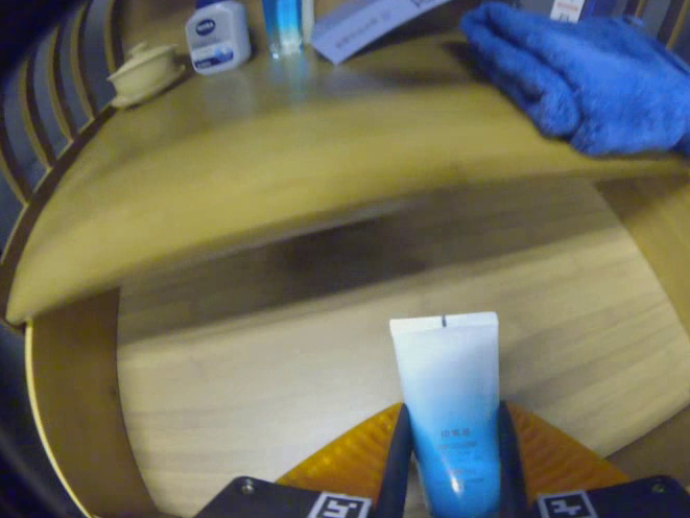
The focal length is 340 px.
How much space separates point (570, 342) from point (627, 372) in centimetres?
5.4

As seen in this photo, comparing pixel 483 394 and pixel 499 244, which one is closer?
pixel 483 394

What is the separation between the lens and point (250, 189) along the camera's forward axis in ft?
0.517

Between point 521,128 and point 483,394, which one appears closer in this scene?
point 483,394

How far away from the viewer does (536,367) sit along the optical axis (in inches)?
7.29

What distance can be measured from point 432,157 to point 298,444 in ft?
0.662

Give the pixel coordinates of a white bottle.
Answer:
[217, 31]

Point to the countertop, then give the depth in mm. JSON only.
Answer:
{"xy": [283, 144], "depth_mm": 178}

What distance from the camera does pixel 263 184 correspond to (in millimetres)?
158

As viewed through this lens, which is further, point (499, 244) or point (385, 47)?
point (385, 47)

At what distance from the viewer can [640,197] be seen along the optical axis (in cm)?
20.7

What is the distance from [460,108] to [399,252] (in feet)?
0.422

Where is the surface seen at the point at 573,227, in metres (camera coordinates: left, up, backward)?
(-0.193, 0.036, -0.246)

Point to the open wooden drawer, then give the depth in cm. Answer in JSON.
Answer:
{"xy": [220, 384], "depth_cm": 21.5}

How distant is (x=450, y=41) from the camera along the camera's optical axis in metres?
0.282

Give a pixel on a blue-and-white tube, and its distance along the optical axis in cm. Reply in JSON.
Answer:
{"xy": [450, 416], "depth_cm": 11.2}

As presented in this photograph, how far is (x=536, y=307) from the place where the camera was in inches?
8.30

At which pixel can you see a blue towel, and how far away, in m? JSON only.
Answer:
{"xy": [601, 81], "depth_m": 0.113}

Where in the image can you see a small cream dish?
[145, 73]

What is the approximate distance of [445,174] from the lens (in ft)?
0.480

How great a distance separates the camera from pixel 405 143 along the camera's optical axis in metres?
0.165

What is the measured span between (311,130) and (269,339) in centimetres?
15.6

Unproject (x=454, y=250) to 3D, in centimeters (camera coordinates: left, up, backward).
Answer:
(-8.3, 0.8, -25.2)
